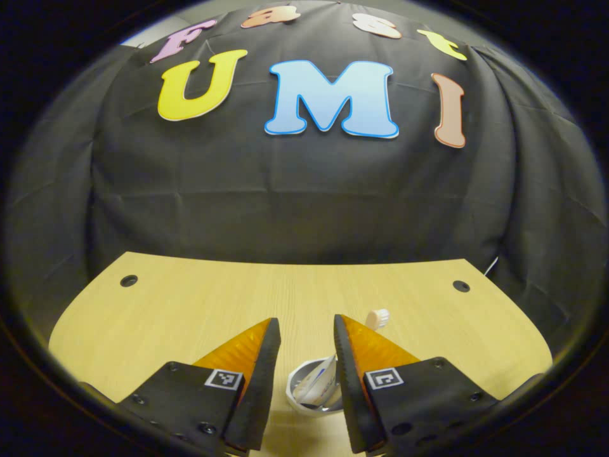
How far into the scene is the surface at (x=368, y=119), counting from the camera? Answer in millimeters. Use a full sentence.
Measured from the camera, the surface at (x=368, y=119) is 560 millimeters away.
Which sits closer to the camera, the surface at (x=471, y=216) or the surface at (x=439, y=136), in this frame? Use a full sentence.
Of the surface at (x=439, y=136) and the surface at (x=471, y=216), the one nearer the lens is the surface at (x=439, y=136).
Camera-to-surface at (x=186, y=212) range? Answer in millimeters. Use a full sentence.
The surface at (x=186, y=212) appears at a camera distance of 680 millimeters.
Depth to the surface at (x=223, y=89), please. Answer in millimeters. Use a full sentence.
The surface at (x=223, y=89) sits 528 millimeters from the camera.
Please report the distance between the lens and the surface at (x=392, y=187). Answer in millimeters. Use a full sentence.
Looking through the camera, the surface at (x=392, y=187) is about 650 millimeters away.
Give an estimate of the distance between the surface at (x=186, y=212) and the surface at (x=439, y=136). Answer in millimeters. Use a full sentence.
The surface at (x=186, y=212) and the surface at (x=439, y=136) sit about 1028 millimeters from each other.
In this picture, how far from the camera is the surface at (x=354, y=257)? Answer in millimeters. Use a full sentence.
The surface at (x=354, y=257) has a depth from the camera of 739 millimeters.
